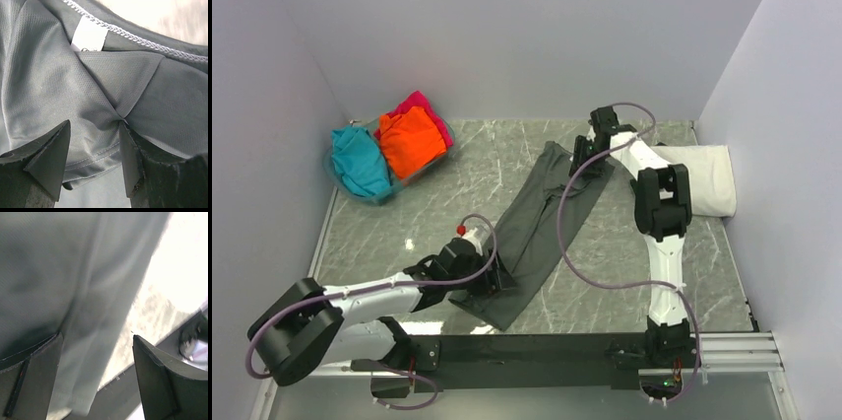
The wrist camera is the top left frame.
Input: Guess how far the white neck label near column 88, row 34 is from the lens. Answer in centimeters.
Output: approx. 12 centimeters
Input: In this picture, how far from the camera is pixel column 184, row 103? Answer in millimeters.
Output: approx. 122 millimeters
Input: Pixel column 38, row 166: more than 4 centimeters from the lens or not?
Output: yes
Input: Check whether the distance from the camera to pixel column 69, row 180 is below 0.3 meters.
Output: yes
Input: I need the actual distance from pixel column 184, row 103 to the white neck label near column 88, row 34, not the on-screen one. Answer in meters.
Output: approx. 0.09 meters
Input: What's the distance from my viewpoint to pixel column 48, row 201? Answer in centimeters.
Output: approx. 9 centimeters
